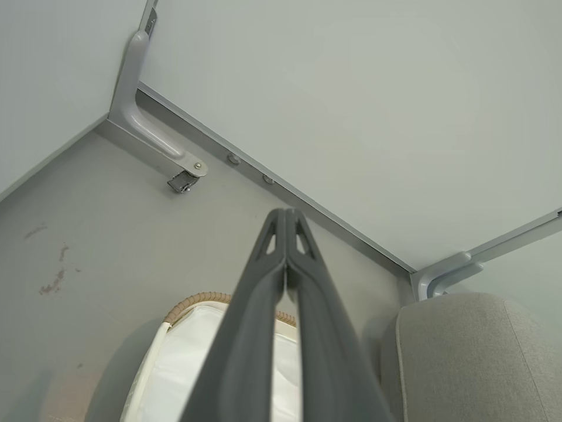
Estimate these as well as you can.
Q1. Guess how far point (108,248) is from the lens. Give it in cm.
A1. 47.9

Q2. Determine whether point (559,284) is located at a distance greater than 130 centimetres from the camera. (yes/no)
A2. no

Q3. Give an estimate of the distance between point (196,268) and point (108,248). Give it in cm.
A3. 15.8

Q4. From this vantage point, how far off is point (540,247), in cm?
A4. 74.2

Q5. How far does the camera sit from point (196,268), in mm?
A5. 555

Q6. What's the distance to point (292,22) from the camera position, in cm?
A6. 47.9

